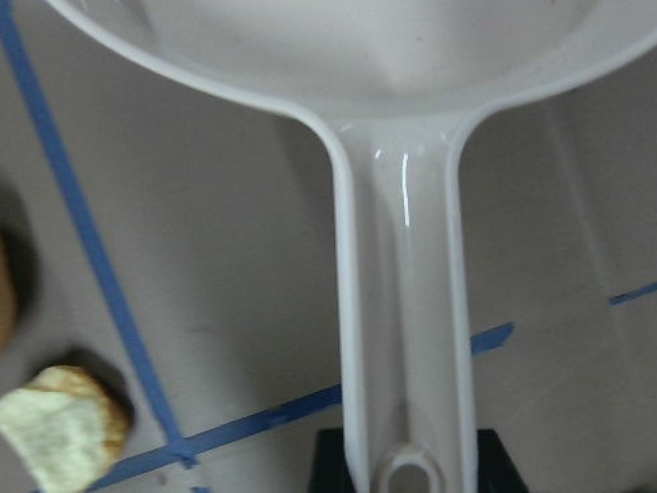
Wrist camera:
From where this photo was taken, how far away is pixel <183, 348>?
Maybe 30.7 cm.

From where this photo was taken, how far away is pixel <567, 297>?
Maybe 30.7 cm.

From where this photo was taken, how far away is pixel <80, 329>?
Maybe 30.6 cm.

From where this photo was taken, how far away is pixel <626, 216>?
Maybe 30.5 cm.

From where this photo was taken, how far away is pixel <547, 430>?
Maybe 31.3 cm.

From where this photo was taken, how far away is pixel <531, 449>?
Maybe 31.3 cm.

